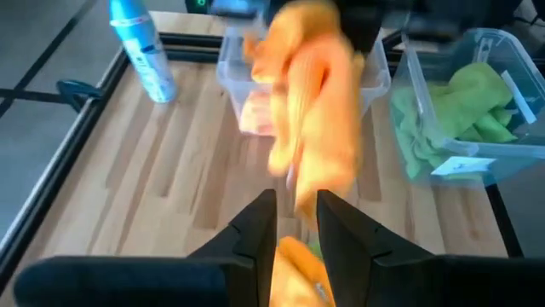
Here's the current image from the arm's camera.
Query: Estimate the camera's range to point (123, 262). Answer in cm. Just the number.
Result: 3.4
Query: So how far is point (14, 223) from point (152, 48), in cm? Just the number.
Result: 34.4
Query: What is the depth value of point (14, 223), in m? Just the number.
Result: 0.413
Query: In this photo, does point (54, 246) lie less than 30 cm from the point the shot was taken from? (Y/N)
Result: N
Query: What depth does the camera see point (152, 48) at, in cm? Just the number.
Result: 46.4
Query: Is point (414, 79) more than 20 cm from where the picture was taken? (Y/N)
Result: Y
